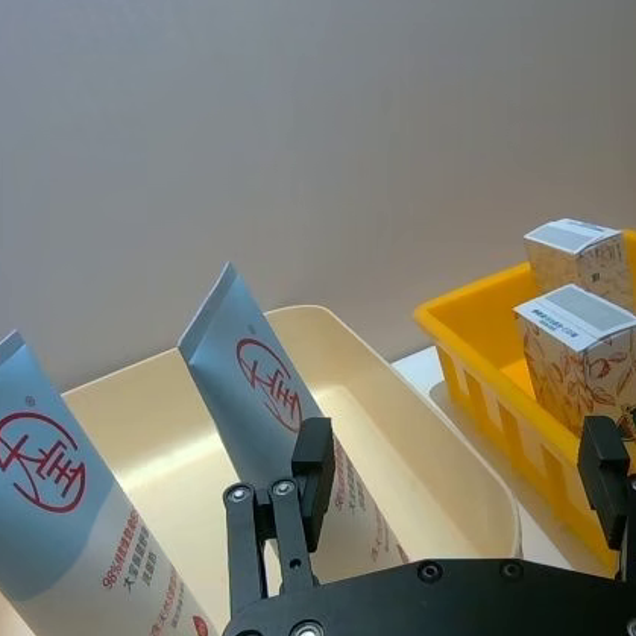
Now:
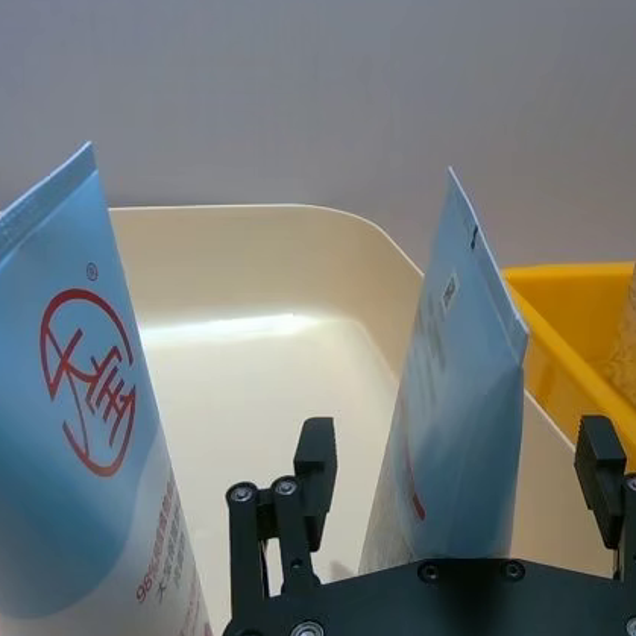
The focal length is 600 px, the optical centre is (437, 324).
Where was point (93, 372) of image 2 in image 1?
[41, 457]
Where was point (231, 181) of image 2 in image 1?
hidden
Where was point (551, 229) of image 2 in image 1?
[485, 254]
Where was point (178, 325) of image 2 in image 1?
[206, 437]
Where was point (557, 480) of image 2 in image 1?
[446, 447]
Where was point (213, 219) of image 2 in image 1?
hidden
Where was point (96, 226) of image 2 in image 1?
[29, 376]
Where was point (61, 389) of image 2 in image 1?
[11, 466]
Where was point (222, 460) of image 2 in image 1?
hidden
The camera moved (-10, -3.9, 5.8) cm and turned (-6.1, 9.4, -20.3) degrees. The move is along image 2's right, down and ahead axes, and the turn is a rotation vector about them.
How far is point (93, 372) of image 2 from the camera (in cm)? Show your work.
In image 1: (41, 457)
Lens distortion: small
Without the rotation = (41, 457) rotated by (6.1, -9.4, 20.3) degrees = (-129, 224)
Parallax in x = -129 - 93 = -222 px
Pixels from centre = -129 - 437 = -566 px
Depth = (focal length * move right - pixels from centre * move ahead) / parallax = (600 * (-10) - (-566) * 5.8) / (-222) = (-6000 - (-3282.8)) / (-222) = -2717.2 / (-222) = 12.2 cm
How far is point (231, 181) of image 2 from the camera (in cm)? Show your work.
In image 1: hidden, so can't triangulate
Estimated depth ≈ 35.2 cm
